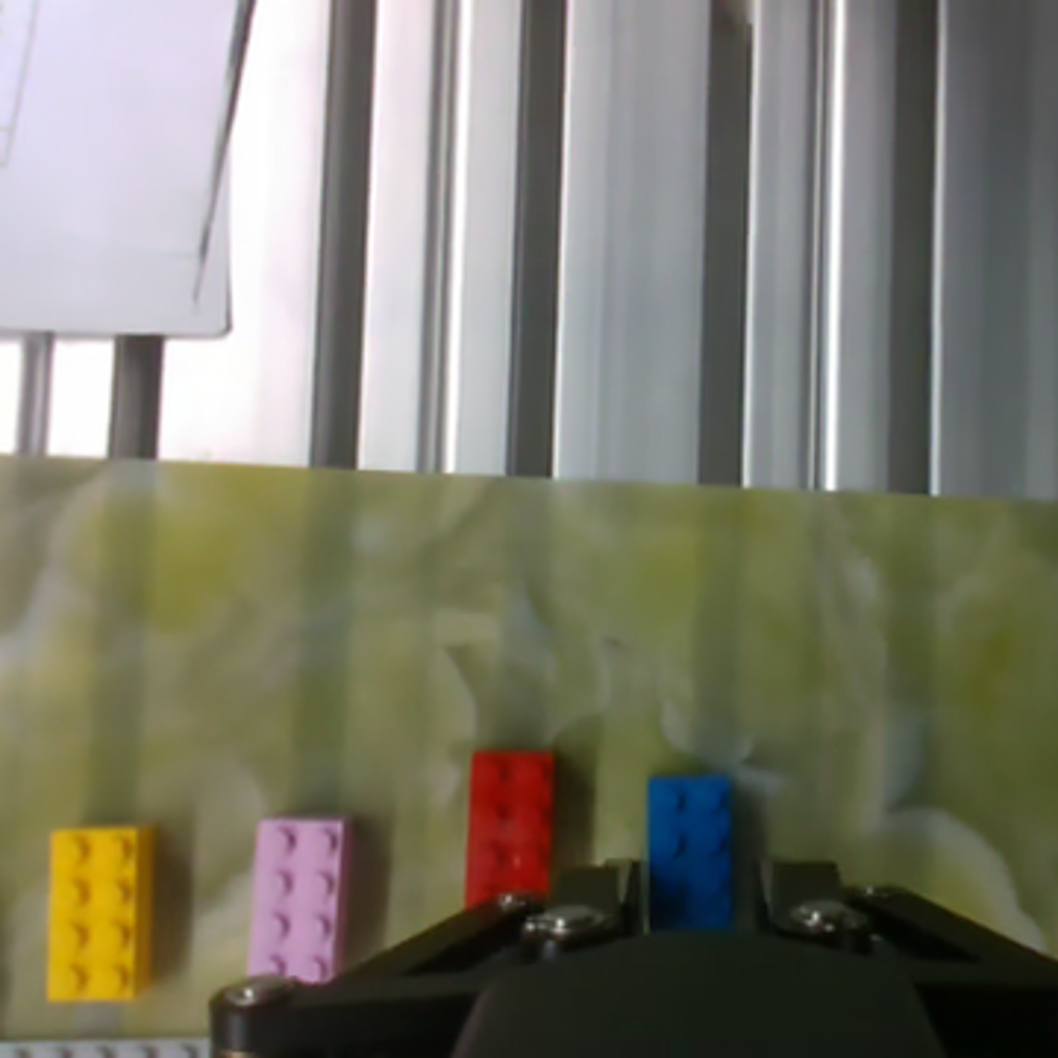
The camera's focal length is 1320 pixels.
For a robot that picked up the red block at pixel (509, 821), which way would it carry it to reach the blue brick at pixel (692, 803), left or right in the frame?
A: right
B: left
A
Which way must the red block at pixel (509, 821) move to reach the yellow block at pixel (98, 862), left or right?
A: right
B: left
B
